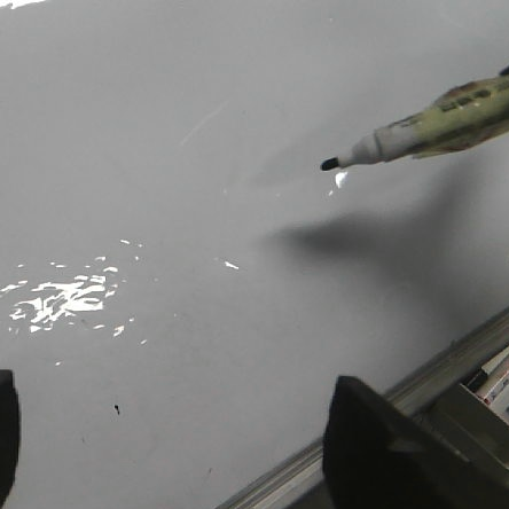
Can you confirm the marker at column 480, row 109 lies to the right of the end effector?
Yes.
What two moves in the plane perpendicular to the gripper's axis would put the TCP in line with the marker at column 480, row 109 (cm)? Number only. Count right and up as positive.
[12.4, 4.5]
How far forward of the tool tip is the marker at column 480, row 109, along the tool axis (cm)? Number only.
13.5
